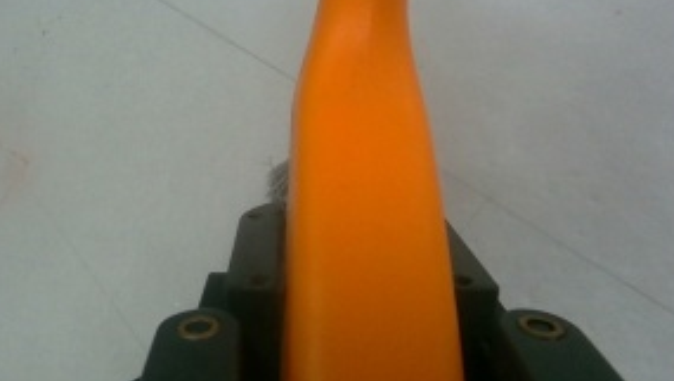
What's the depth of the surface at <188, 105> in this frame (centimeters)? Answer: 17.9 cm.
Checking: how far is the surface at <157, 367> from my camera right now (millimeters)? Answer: 61 mm.
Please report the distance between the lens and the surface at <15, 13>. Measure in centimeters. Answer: 24.7 cm.
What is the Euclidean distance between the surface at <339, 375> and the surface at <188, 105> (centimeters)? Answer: 13.4 cm.
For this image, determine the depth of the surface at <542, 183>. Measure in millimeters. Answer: 128 mm.
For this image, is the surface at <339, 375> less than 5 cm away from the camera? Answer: Nope.
